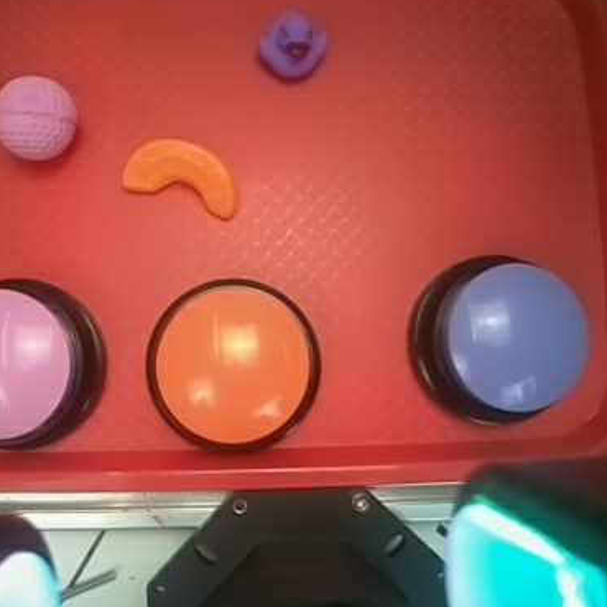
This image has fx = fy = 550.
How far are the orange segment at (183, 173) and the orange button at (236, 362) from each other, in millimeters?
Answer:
About 102 millimeters.
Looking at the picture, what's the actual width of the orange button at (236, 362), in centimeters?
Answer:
Looks like 8 centimeters.
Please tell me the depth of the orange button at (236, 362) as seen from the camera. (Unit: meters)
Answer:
Close to 0.24 meters.
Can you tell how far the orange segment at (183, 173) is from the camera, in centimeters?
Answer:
It's roughly 27 centimeters from the lens.
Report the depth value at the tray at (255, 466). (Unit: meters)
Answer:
Looks like 0.27 meters.
